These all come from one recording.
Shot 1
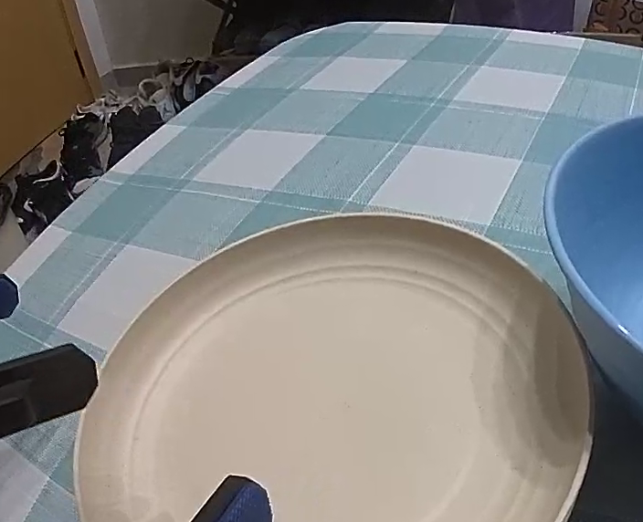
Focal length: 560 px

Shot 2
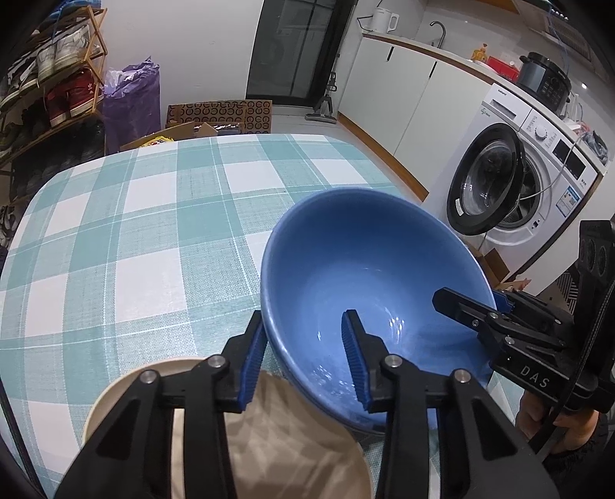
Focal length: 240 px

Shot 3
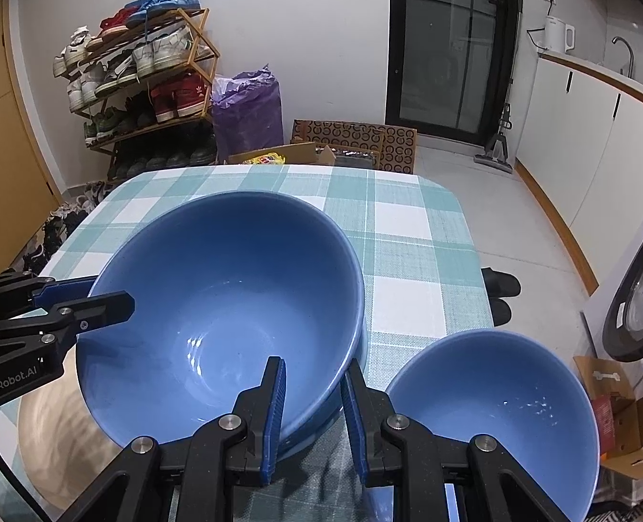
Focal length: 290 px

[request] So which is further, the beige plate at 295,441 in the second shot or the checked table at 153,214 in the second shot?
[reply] The checked table.
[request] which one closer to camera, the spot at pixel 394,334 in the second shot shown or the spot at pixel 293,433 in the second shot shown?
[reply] The spot at pixel 293,433 in the second shot shown.
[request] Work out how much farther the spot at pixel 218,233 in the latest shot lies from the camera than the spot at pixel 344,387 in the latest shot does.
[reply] Roughly 3.9 inches.
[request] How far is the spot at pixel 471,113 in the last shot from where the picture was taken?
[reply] Roughly 59.5 inches.
